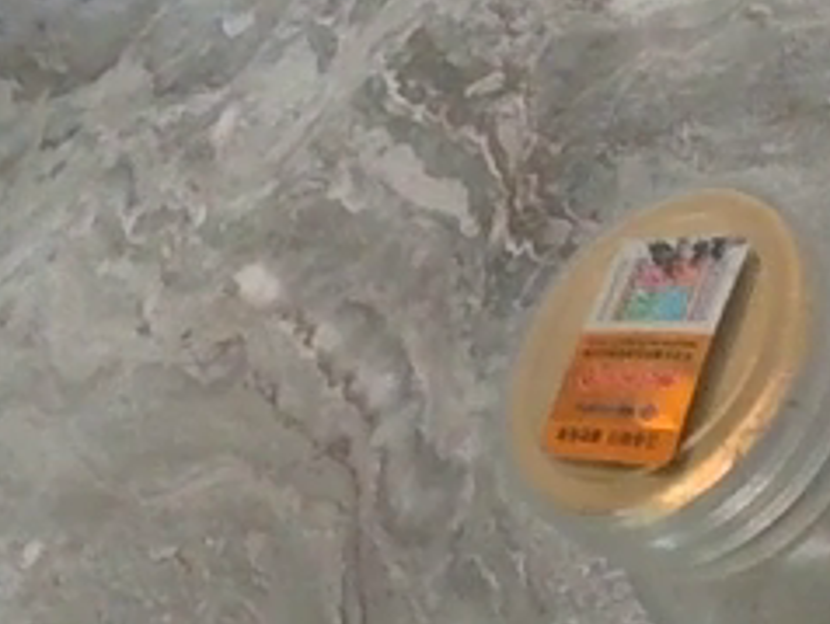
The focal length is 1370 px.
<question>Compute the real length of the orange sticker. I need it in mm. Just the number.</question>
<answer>25</answer>
